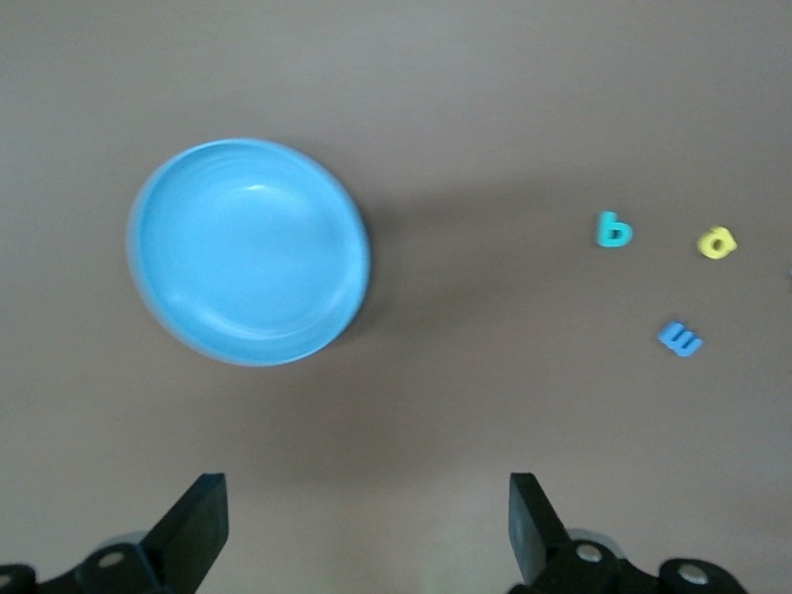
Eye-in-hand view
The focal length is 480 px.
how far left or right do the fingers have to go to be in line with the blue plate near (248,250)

Left: 12.4 cm.

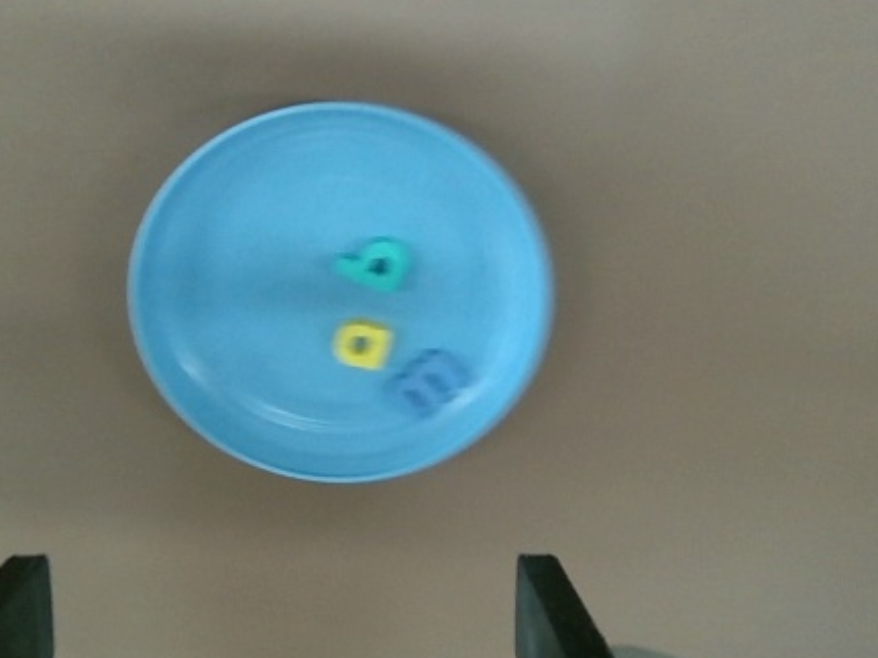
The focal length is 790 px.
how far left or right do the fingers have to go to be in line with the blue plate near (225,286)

Left: 4.5 cm.

